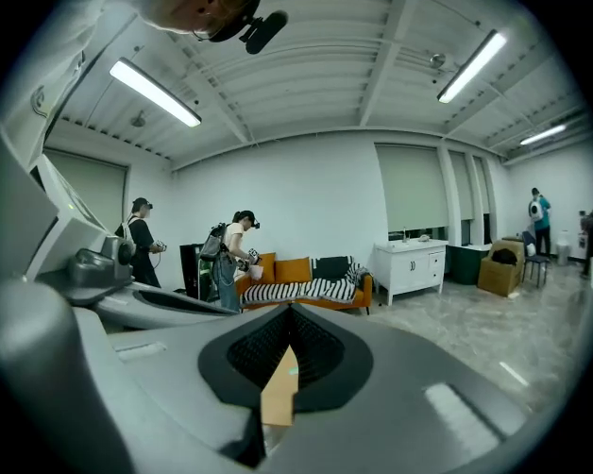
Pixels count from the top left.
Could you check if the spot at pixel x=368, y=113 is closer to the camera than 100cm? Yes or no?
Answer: no
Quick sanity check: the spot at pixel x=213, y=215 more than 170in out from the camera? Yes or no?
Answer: no
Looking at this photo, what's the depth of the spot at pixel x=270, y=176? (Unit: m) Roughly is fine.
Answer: 2.21m
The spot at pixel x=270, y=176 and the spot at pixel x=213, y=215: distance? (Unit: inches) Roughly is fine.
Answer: 49in
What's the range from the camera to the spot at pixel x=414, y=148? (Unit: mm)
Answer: 2059mm
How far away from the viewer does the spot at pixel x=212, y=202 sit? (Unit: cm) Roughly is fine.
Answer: 235cm
